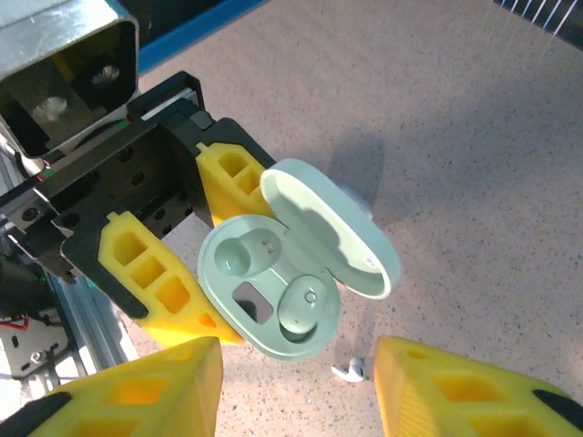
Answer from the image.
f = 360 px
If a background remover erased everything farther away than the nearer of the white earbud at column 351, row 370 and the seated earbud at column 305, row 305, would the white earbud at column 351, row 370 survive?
no
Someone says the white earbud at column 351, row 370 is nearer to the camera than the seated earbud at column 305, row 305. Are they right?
no
